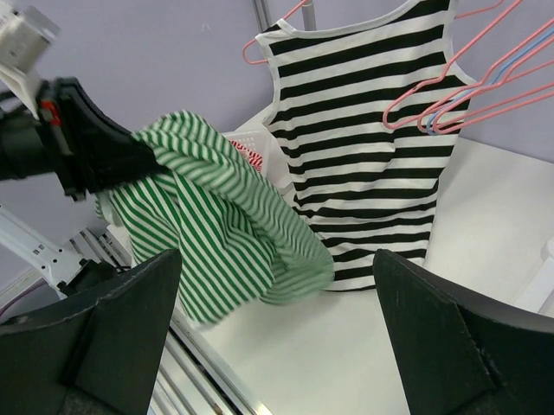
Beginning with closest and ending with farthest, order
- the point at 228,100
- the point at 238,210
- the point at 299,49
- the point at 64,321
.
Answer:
the point at 64,321
the point at 238,210
the point at 299,49
the point at 228,100

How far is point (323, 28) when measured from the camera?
86.1 centimetres

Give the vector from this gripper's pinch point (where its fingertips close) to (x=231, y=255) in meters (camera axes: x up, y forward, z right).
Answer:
(-0.029, 0.221, -0.052)

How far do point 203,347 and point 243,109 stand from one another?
0.742m

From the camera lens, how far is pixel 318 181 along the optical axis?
69.4 centimetres

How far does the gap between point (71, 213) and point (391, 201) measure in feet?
2.489

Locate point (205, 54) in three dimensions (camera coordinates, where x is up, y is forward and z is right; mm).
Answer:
(421, 901, -200)

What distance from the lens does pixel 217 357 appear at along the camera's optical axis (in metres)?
0.573

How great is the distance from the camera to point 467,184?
69.1 cm

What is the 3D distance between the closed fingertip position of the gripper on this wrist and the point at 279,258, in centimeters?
28.2

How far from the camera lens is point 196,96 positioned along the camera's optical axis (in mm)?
938

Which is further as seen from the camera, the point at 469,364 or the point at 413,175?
the point at 413,175

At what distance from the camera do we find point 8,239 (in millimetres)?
514

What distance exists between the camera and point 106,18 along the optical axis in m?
0.709

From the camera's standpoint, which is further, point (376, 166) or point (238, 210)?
point (376, 166)

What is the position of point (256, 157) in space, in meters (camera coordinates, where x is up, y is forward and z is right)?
(0.122, 0.777, -0.055)

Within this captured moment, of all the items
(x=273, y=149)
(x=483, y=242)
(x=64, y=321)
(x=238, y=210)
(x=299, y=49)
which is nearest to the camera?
(x=64, y=321)

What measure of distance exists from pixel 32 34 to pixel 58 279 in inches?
16.59

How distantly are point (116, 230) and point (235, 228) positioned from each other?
0.599 metres

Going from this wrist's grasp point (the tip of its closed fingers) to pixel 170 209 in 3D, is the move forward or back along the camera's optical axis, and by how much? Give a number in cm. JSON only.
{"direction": "forward", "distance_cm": 20.7}

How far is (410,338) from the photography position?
0.357ft

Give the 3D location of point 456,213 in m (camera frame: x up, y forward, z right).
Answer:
(-0.004, 0.652, 0.341)

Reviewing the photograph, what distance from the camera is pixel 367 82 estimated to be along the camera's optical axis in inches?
22.41

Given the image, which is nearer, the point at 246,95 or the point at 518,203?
the point at 518,203

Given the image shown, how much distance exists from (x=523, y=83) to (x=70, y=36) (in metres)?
0.891

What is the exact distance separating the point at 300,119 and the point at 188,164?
34.5 cm

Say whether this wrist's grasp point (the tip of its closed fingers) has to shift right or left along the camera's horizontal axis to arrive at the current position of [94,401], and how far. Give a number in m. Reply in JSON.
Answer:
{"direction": "left", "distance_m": 0.043}
